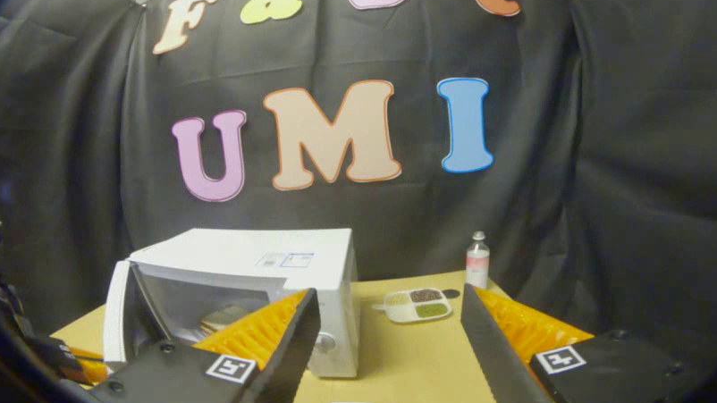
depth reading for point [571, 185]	0.803 metres
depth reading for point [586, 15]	0.521 metres
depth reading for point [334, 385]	0.426 metres
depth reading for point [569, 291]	0.855 metres
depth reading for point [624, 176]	0.557 metres
